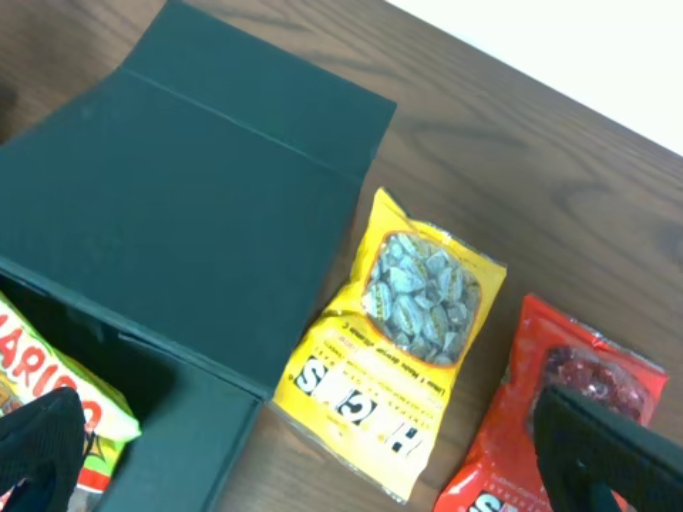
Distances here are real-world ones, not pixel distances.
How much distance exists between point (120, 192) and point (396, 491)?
0.247 metres

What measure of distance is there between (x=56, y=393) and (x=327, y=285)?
24.1cm

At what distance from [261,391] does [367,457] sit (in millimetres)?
106

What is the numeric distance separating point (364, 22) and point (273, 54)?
0.285ft

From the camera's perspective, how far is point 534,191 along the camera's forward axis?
1.240 ft

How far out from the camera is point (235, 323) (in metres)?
0.234

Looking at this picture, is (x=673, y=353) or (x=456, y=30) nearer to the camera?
(x=673, y=353)

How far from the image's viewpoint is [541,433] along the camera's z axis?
0.096 m

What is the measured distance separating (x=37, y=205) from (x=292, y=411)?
0.184 m

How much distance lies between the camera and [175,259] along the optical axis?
24.4 cm

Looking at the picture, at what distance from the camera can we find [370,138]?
35.8cm

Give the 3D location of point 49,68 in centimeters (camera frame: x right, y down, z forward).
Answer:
(-21.6, -13.8, 32.0)

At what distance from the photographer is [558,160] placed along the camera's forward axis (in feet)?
1.284

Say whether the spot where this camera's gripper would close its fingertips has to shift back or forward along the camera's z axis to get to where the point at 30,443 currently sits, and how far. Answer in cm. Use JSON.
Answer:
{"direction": "back", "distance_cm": 1.9}

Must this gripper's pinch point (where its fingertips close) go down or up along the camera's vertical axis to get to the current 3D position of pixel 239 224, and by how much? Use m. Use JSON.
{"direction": "up", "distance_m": 0.054}

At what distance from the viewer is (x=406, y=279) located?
303mm

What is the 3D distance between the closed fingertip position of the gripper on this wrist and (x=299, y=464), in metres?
0.217

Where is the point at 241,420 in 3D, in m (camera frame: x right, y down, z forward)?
(-0.063, 0.103, 0.285)

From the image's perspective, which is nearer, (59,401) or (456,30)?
(59,401)

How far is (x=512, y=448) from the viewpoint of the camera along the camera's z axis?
292mm

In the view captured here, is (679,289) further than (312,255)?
Yes

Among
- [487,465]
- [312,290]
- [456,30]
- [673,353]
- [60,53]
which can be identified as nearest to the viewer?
[312,290]

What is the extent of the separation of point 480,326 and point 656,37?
0.869 feet

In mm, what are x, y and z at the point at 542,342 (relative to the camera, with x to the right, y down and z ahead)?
(131, 56, 315)

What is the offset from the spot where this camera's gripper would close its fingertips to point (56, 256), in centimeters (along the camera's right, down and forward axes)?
(-13.4, -3.4, 12.4)

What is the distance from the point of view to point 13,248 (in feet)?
0.698

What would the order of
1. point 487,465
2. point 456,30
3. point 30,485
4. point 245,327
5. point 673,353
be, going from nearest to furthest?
1. point 30,485
2. point 245,327
3. point 487,465
4. point 673,353
5. point 456,30
